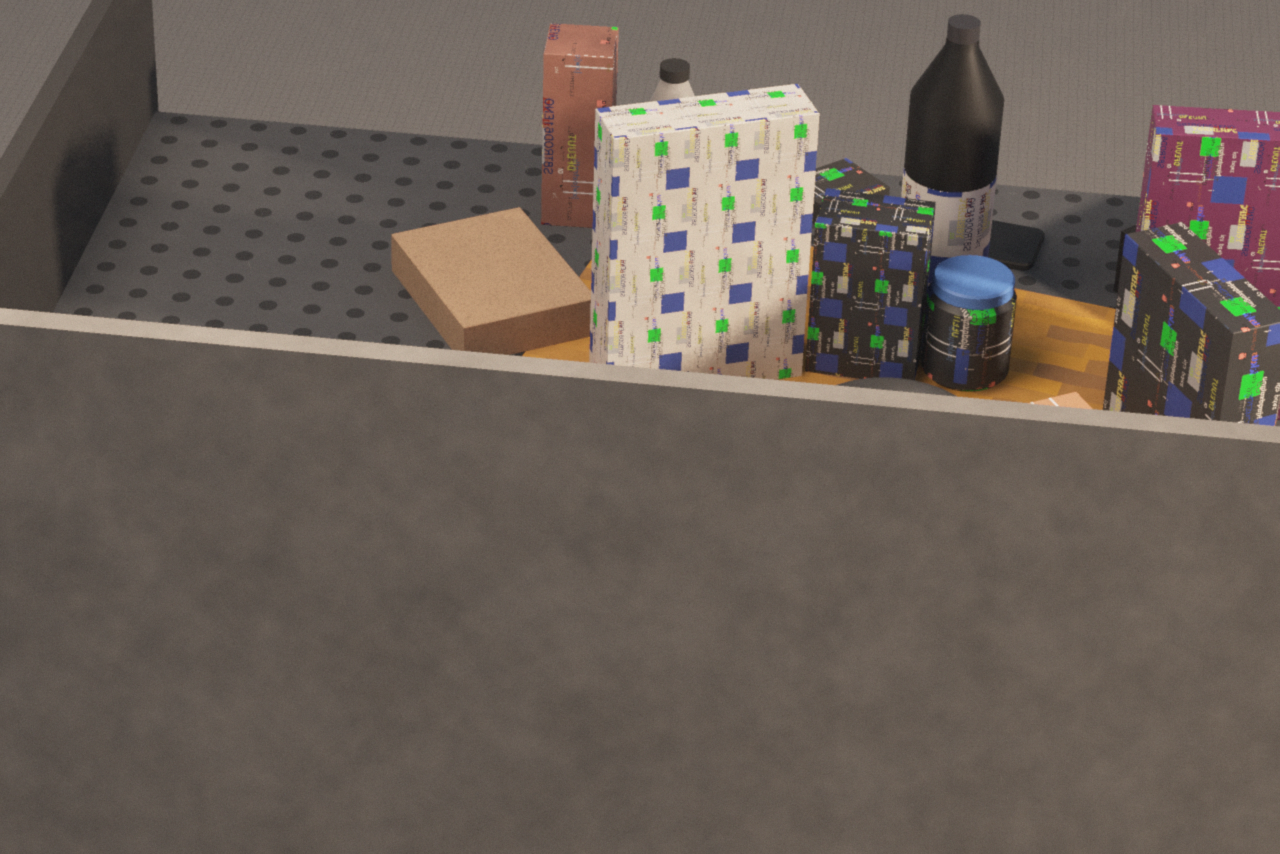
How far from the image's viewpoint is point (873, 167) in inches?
185.17

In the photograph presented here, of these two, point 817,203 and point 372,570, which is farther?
point 817,203

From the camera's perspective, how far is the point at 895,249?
3.018m

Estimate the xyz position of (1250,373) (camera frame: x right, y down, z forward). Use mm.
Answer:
(519, -46, 2808)

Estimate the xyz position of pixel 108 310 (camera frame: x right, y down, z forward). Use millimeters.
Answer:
(-509, -112, 3165)

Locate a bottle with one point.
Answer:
(955, 143)

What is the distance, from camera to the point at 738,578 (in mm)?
2353

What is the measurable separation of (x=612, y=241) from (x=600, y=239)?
0.119 feet

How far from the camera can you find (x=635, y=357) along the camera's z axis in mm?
3034

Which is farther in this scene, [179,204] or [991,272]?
[179,204]

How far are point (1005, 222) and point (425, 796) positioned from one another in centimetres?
110.0

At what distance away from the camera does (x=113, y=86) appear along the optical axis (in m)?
3.306

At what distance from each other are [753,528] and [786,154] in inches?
27.93

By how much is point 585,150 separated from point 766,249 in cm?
32.7

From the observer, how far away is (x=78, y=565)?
2.420 meters

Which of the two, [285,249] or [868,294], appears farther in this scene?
[285,249]

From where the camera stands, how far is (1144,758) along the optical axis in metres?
2.398

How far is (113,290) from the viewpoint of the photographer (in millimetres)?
3194
